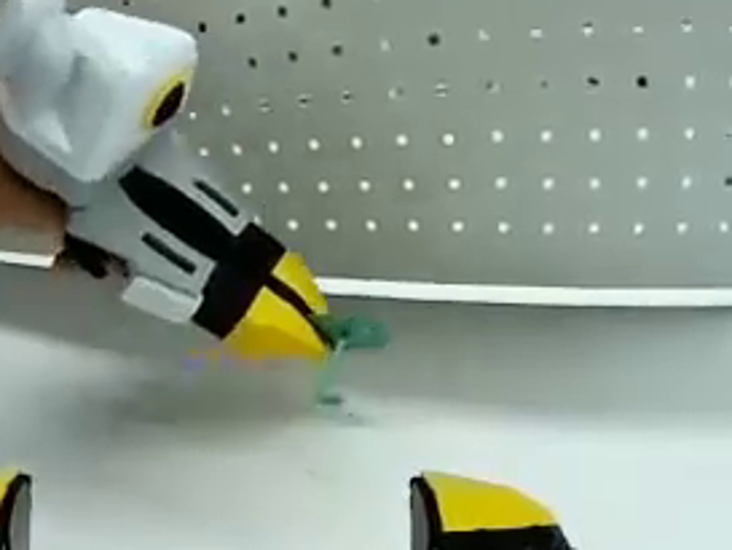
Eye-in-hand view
Give the depth of pixel (652, 159) relative to the camera. Roughly is fine. 0.26 m
Looking at this photo, what's the depth of pixel (414, 317)? Roughly is fine. 0.34 m
What's the distance from my viewpoint to pixel (71, 519)? Roughly is fine. 0.23 m
Give me the range from the camera to pixel (489, 331). Roughly is fine. 0.31 m
Between pixel (489, 331) and pixel (652, 159), how far is it? Roughly is fine. 0.13 m
Find the real distance, not the image one, between pixel (526, 210) and pixel (156, 529). Roughly is fine. 0.24 m
Give me the depth of pixel (218, 170). Roughly is fine. 0.34 m
Could you work out the distance between pixel (218, 170) and pixel (414, 317)? Roughly is fine. 0.15 m
